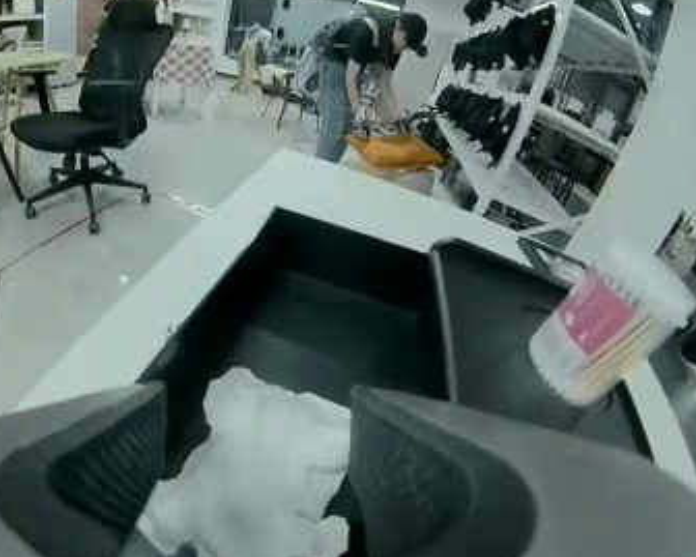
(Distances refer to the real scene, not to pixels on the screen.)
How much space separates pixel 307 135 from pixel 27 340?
3534 mm

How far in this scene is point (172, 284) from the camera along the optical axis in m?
0.212

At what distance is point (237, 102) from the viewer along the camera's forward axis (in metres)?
4.012

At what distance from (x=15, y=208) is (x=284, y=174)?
1.769 m

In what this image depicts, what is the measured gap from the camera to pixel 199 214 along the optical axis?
1.612 meters

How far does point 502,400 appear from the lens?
0.506 ft

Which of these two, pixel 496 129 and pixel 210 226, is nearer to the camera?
pixel 210 226

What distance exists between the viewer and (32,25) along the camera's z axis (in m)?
1.808

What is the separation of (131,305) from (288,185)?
0.275m

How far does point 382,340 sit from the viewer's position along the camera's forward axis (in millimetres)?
245

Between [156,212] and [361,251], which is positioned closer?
[361,251]

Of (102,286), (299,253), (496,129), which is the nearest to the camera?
(299,253)

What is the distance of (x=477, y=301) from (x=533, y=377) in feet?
0.190

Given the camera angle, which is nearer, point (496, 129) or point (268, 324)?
point (268, 324)

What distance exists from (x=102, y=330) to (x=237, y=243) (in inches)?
5.70

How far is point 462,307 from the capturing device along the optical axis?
0.198 meters

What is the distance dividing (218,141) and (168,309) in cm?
291.3

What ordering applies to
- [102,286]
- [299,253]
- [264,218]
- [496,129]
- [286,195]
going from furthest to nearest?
1. [496,129]
2. [102,286]
3. [286,195]
4. [264,218]
5. [299,253]

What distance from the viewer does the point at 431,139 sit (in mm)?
3048

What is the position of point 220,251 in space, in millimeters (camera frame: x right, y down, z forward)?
(-111, -22, 258)

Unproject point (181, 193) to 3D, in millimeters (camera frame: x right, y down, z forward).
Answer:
(-1025, -524, 1699)

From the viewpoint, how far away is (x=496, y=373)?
166 millimetres

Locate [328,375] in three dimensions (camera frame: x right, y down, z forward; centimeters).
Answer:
(-1.1, 6.4, 20.7)
